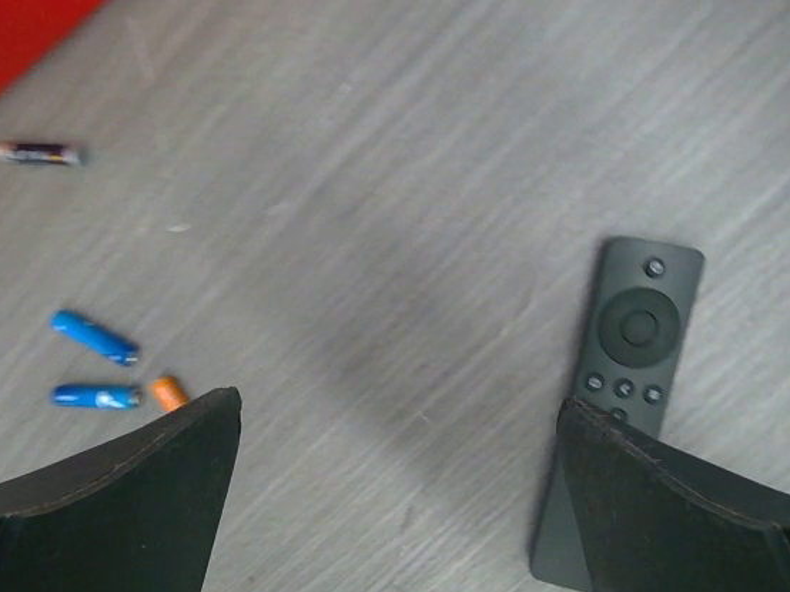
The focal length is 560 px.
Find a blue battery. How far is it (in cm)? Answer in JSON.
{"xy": [67, 321], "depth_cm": 26.7}
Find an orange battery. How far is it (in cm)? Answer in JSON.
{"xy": [168, 393], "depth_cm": 26.2}
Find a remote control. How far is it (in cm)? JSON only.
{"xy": [648, 278], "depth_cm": 22.4}
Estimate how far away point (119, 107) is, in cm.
25.9
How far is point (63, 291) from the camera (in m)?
0.275
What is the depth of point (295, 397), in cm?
26.3
